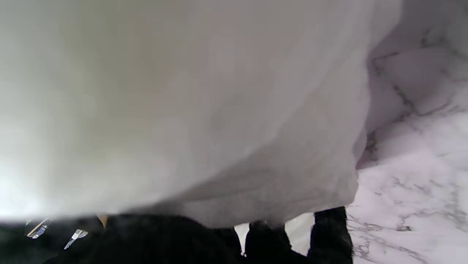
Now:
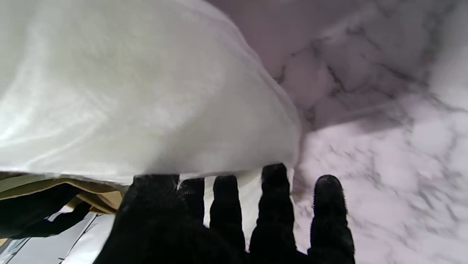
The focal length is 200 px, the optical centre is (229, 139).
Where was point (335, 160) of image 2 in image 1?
[401, 194]
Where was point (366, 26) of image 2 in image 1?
[448, 38]
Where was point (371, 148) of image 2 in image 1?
[452, 180]
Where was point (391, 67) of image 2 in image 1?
out of view
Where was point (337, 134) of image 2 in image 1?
[405, 164]
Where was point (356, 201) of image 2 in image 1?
[428, 242]
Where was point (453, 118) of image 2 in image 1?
out of view
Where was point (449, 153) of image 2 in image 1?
out of view
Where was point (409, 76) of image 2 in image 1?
out of view
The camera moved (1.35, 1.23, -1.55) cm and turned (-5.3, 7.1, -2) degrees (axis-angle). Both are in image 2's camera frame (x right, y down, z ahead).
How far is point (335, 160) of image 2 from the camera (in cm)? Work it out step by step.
In image 1: (401, 194)
Lens distortion: small
With the camera's turn undone = (401, 194) rotated by (5.3, -7.1, 2) degrees = (358, 175)
Parallax in x = 358 - 335 = 23 px
Pixels from centre = 358 - 229 = 129 px
Depth = (focal length × move right - pixels from centre × move ahead) / parallax = (200 × 1.35 - 129 × (-1.55)) / 23 = (270 - (-199.95)) / 23 = 469.95 / 23 = 20.4 cm
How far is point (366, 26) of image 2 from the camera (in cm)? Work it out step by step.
In image 1: (448, 38)
Lens distortion: too large to triangulate
Estimated depth ≈ 11.3 cm
